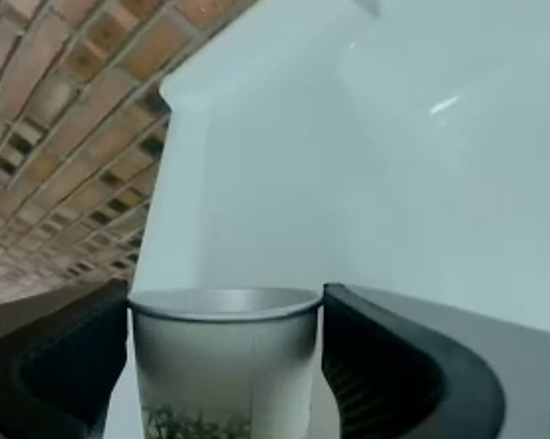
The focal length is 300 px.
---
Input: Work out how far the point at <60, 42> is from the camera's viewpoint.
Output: Estimated at 0.298 metres.
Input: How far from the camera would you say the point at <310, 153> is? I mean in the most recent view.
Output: About 0.231 metres from the camera.
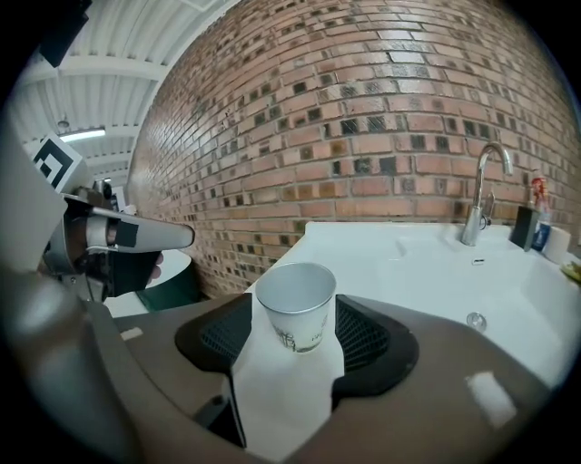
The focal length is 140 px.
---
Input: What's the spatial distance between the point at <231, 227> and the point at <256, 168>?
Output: They're about 0.333 metres apart.
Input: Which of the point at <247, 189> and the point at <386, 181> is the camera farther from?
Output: The point at <247, 189> is farther.
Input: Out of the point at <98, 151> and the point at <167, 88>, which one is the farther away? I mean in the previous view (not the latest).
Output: The farther one is the point at <98, 151>.
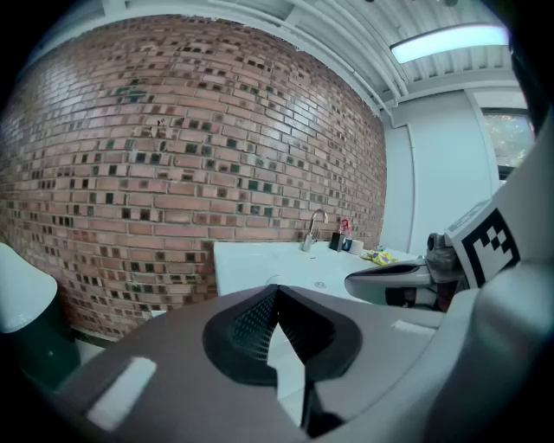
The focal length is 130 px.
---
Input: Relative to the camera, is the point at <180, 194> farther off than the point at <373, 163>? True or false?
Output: False
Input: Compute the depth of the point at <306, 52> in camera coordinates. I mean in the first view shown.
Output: Around 0.274 metres.
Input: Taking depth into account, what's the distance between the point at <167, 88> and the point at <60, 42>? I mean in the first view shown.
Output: Around 0.174 metres.
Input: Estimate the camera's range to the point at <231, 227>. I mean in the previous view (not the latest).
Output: Approximately 0.668 metres.
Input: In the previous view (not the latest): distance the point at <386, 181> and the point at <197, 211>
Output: ~0.991 metres
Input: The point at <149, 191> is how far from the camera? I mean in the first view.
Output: Estimated at 0.574 metres.
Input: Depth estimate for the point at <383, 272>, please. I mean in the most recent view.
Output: Estimated at 0.127 metres.
